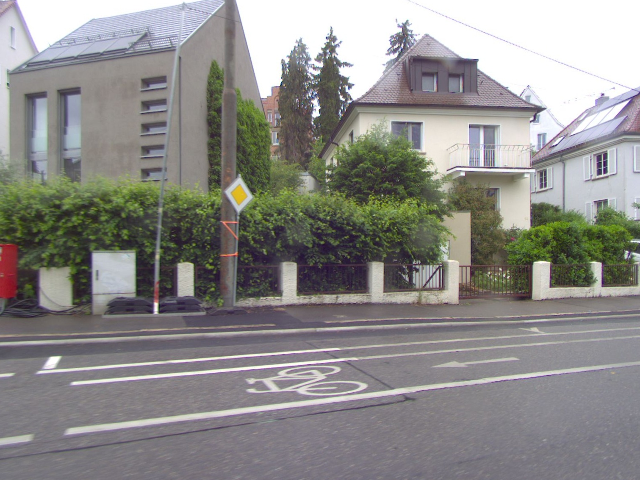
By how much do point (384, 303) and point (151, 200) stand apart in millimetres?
6214

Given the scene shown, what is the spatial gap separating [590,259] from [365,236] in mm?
8570

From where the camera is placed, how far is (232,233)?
9.25m

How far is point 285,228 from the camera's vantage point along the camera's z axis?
973 cm

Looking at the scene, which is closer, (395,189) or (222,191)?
(222,191)

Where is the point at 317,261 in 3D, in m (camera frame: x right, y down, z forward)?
(-0.07, 0.53, 10.56)

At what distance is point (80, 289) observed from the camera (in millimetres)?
8349

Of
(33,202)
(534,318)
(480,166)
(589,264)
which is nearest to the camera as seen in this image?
(33,202)

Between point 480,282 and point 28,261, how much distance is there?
602 inches

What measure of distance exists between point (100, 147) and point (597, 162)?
29.7 metres

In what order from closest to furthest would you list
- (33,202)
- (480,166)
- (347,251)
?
(33,202) < (347,251) < (480,166)

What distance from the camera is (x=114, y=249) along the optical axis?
8.14 meters

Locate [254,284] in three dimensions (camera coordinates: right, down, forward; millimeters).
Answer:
(-1542, 1007, 9744)

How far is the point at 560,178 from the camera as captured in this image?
31732 mm

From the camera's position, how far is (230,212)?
9.11 m

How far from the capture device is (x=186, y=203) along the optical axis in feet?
30.6

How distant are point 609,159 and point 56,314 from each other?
102ft

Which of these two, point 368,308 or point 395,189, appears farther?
point 395,189

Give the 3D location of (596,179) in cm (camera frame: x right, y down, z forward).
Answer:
(1819, -379, 2854)

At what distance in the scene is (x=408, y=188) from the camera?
14507 millimetres

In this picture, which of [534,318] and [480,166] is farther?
[480,166]

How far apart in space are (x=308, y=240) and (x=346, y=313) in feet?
6.85

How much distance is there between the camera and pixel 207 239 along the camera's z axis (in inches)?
367
